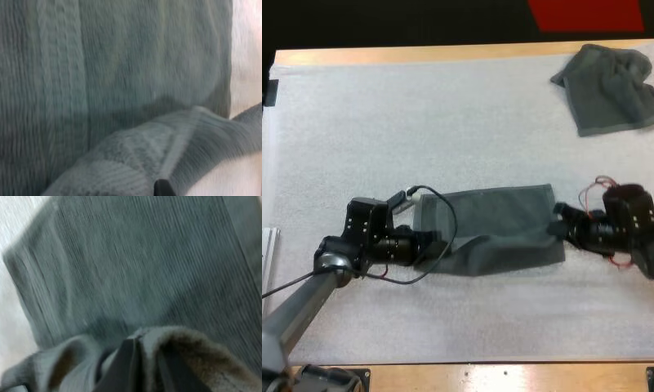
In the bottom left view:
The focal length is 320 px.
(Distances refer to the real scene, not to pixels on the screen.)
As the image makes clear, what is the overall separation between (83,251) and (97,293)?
35mm

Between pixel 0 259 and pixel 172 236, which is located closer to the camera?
pixel 172 236

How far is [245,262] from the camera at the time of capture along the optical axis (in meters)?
0.160

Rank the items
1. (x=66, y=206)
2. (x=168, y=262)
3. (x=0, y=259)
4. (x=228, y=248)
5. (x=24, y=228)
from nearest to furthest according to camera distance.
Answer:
(x=228, y=248)
(x=168, y=262)
(x=66, y=206)
(x=24, y=228)
(x=0, y=259)

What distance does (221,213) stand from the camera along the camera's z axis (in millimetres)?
161

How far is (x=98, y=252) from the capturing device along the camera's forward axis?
242mm

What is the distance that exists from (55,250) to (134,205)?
108mm

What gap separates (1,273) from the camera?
38.8cm

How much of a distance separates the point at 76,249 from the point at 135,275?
6.5cm

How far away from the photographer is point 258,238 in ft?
0.497

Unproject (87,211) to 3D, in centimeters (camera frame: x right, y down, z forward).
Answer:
(-3.2, -6.0, 23.8)

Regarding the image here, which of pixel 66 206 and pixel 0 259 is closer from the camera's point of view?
pixel 66 206

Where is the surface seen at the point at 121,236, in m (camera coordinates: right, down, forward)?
(-0.007, -0.039, 0.219)

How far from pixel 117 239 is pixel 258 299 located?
103 mm

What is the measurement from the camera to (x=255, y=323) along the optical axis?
16.6 centimetres

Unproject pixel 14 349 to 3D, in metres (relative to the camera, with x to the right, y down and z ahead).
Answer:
(-0.152, 0.072, 0.430)

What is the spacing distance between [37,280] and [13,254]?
1.90 inches

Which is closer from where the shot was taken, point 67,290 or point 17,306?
point 67,290

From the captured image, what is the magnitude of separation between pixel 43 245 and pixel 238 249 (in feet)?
0.630

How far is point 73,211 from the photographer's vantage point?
25.0cm

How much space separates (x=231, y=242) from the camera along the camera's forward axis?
162mm

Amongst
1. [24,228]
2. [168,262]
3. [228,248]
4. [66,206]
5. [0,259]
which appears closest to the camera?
[228,248]

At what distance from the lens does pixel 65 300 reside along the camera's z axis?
0.300m
